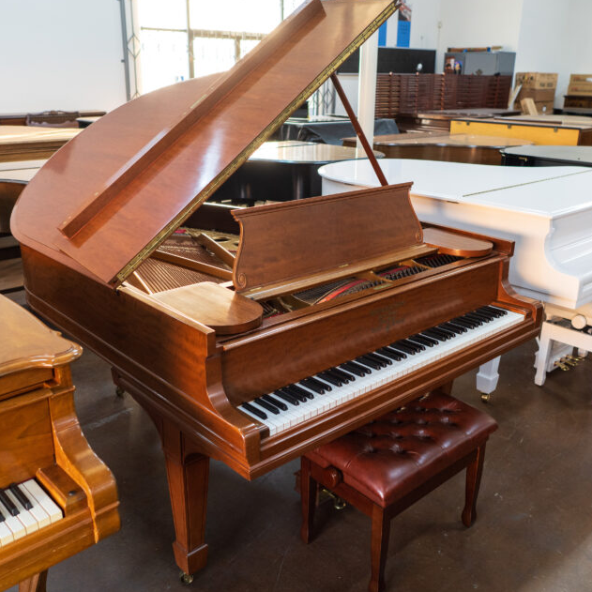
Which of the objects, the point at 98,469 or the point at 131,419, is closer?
the point at 98,469

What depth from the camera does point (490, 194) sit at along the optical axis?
2844 mm

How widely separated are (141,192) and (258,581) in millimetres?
1357

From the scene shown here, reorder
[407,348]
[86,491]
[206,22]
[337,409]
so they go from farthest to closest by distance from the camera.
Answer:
[206,22], [407,348], [337,409], [86,491]

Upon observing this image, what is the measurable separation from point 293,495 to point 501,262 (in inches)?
50.9

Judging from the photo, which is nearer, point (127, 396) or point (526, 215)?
point (526, 215)

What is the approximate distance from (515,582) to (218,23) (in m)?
9.75

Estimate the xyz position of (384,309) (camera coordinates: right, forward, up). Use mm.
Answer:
(297, 1983, -44)

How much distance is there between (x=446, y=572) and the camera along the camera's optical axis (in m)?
2.07

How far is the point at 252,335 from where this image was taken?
5.40 feet

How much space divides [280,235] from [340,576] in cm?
119

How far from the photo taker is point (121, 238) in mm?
1623

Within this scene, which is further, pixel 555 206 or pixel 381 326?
pixel 555 206

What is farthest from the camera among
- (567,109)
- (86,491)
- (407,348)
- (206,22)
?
(567,109)

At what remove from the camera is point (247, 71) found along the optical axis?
6.21 feet

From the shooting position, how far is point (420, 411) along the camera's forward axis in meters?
2.11

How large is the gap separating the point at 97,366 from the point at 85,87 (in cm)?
601

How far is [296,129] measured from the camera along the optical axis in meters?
7.98

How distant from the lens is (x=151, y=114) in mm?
2499

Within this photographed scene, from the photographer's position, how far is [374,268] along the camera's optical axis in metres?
2.17

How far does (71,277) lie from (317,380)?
101 centimetres

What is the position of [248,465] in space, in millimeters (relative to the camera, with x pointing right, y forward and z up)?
(-124, 1528, -440)

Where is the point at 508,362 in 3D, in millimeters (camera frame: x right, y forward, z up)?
(1313, 3636, -411)
